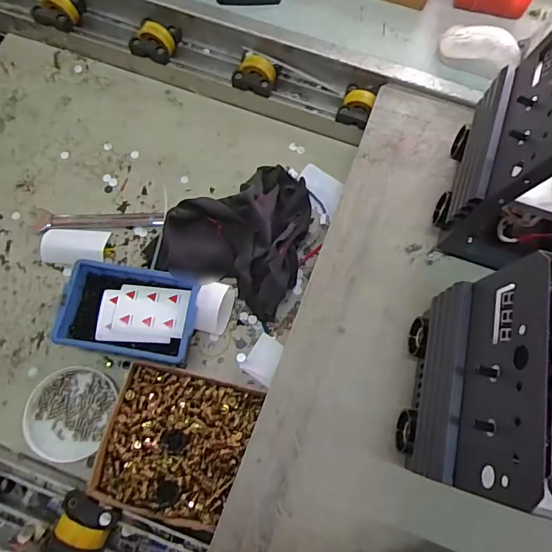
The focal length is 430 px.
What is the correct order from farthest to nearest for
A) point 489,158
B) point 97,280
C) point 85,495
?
point 97,280, point 85,495, point 489,158

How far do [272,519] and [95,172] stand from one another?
1.538ft

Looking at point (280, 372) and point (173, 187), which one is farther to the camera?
point (173, 187)

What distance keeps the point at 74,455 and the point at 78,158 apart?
1.227ft

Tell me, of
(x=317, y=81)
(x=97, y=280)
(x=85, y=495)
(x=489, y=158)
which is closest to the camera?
(x=489, y=158)

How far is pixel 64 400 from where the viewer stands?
18.96 inches

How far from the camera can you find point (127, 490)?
1.399ft

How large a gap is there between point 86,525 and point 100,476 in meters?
0.043

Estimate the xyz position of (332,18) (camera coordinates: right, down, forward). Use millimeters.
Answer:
(73, -337, 567)

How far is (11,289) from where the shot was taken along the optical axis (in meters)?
0.524

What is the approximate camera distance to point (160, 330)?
1.575 feet

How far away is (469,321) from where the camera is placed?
1.077 ft

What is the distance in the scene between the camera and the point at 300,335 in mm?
444

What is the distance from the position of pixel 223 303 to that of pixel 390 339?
0.616 feet

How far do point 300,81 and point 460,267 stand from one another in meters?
0.327

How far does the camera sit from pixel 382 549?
386mm

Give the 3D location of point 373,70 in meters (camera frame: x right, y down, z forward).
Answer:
(0.121, -0.255, 0.537)

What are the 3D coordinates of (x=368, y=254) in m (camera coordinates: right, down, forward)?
(0.101, -0.024, 0.475)

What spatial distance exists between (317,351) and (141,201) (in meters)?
0.311

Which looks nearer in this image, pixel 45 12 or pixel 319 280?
pixel 319 280

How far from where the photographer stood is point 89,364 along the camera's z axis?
50.9 cm

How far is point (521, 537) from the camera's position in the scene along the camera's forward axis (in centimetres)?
39.6

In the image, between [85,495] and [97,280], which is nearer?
[85,495]
